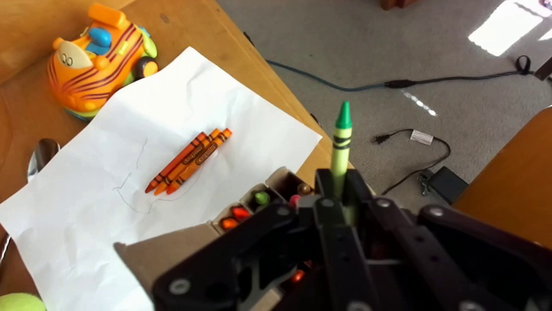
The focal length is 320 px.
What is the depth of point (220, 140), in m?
0.321
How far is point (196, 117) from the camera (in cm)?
34.3
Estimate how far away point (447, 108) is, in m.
1.087
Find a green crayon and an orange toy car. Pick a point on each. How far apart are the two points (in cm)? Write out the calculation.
Green crayon: pixel (343, 124), depth ≈ 15.8 cm
Orange toy car: pixel (98, 61), depth ≈ 31.7 cm
Offset across the image ≈ 22.7 cm
Depth offset = 31.7 − 15.8 = 15.9 cm
Total distance = √(offset across the image² + depth offset²) = √(22.7² + 15.9²) = 27.7 cm
